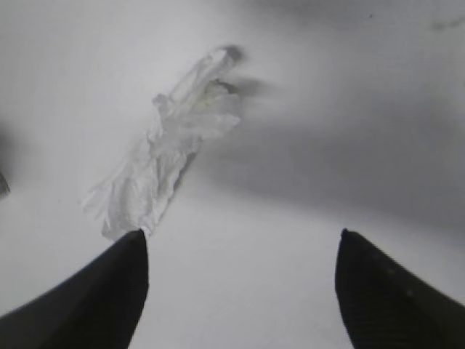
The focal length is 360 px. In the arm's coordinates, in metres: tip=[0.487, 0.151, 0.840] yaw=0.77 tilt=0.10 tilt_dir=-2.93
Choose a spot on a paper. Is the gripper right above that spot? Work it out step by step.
Paper: pixel (200, 109)
Going straight down, the gripper lands at: (247, 195)
Error right in the image ≈ -0.020 m
Error up in the image ≈ 0.042 m
Image right, in the arm's axes = (cos(yaw), sin(yaw)) = (cos(0.77), sin(0.77)) = (0.718, 0.696)
Image up, in the arm's axes = (-sin(yaw), cos(yaw)) = (-0.696, 0.718)
Move = error right × image right + error up × image up = -0.020 × (0.718, 0.696) + 0.042 × (-0.696, 0.718) = (-0.044, 0.016) m
New position = tip + move = (0.487, 0.151) + (-0.044, 0.016) = (0.443, 0.167) m
Length of the move = √((-0.044)² + 0.016²) = 0.047 m
Lined up (within 0.02 m)? 0.047 ≥ 0.02, so no
